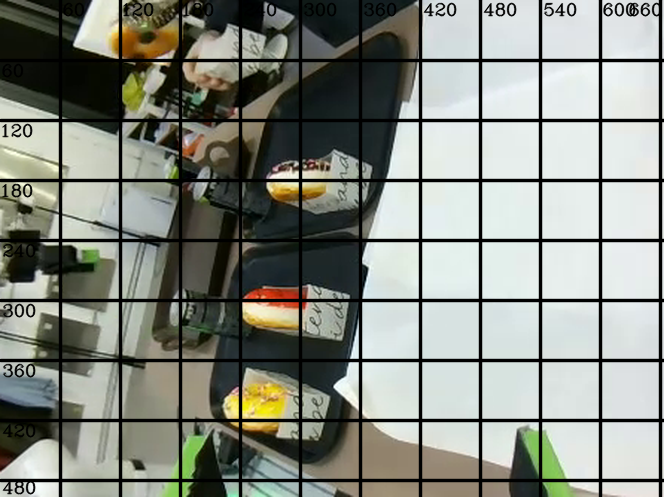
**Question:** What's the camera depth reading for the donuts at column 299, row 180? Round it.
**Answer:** ~59 cm.

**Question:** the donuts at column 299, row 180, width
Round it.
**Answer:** ~4 cm.

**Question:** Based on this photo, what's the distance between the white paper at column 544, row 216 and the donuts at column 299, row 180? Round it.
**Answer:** ~29 cm.

